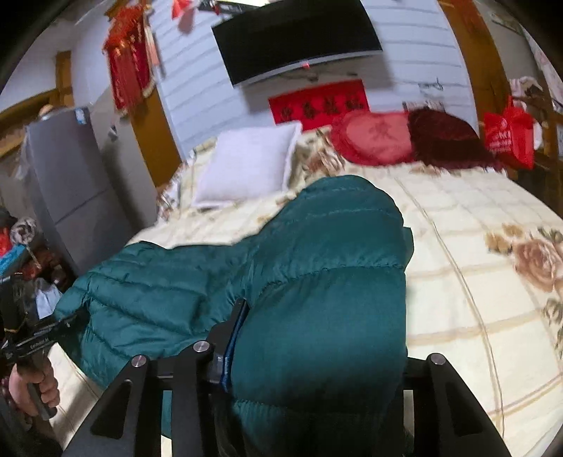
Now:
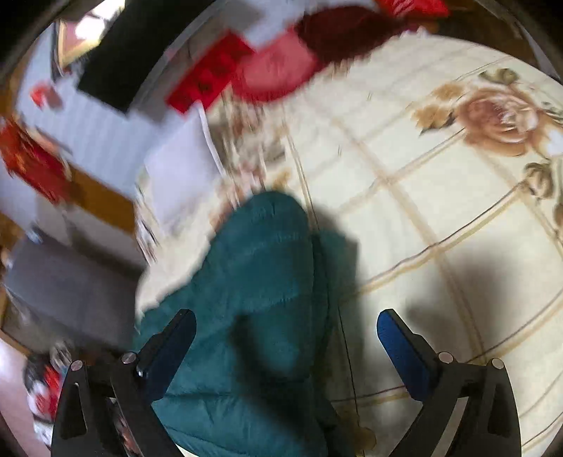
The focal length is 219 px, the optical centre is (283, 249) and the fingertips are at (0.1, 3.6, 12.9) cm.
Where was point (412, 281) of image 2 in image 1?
[465, 345]
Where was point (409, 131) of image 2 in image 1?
[479, 245]
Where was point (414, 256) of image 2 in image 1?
[468, 328]
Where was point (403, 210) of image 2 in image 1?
[464, 294]
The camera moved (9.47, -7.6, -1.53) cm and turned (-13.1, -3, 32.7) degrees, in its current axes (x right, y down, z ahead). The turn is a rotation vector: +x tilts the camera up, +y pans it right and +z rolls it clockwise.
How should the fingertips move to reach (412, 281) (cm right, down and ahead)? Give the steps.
In image 1: (465, 345)
Lens distortion: too large to triangulate
Depth by eye ≈ 15.5 cm
Right of the camera ≈ 10.6 cm
Down from the camera ≈ 2.6 cm
From the fingertips = (right, down, depth) - fingertips = (10.6, 2.6, 15.5) - (0.1, 3.6, 12.9) = (10.5, -1.0, 2.6) cm
Is that point where the fingertips would close? no
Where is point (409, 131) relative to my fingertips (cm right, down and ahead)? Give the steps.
In image 1: (479, 245)
Lens distortion: too large to triangulate
Depth by eye ≈ 21.4 cm
Right of the camera ≈ 16.0 cm
Down from the camera ≈ -15.1 cm
From the fingertips = (right, down, depth) - fingertips = (16.0, -15.1, 21.4) - (0.1, 3.6, 12.9) = (15.9, -18.7, 8.5) cm
Is that point where the fingertips would close? no
